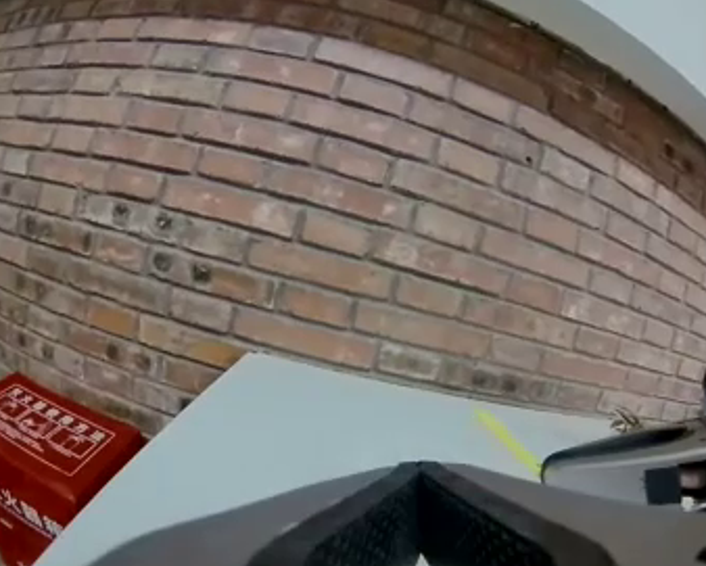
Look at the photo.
The distance between the lens and the spot at (395, 537) is 8.2 centimeters.
From the lens, the knife at (504, 441) is about 37.6 centimeters away.
Weighing the spot at (155, 262) against the spot at (679, 460) for camera distance, the nearer is the spot at (679, 460).
